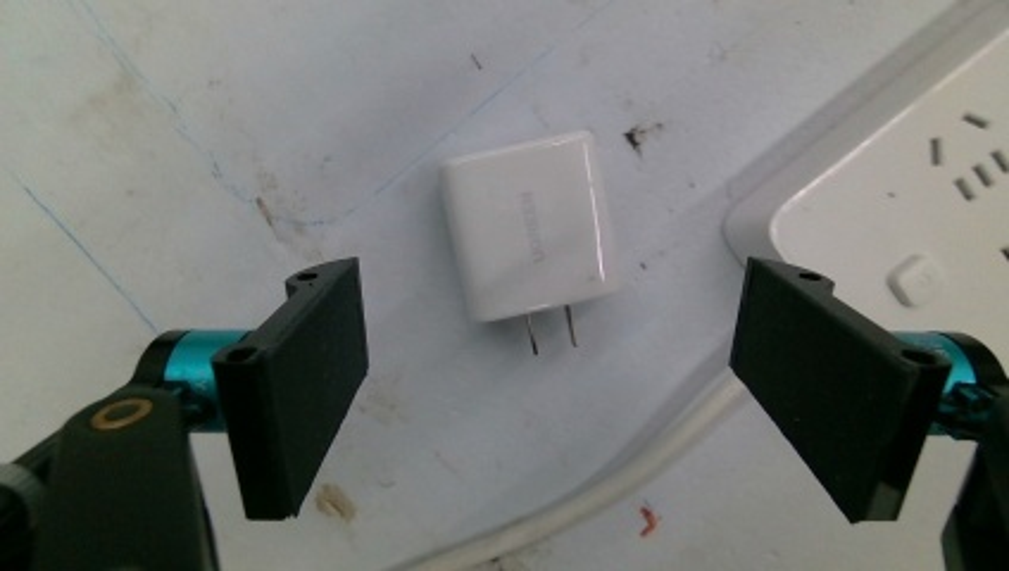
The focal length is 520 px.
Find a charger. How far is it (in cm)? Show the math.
Pixel: (524, 196)
Opposite edges: (513, 145), (548, 308)
Span in pixels = sqrt((548 - 513)^2 + (308 - 145)^2) = 167 px
Physical span ≈ 4.8 cm
Depth = focal length * physical span / span in pixels = 520 * 4.8 / 167 = 14.9 cm
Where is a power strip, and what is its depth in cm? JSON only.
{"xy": [881, 210], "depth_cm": 14.8}
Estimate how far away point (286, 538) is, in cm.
18.4
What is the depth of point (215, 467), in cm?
18.1
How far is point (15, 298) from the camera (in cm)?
17.4
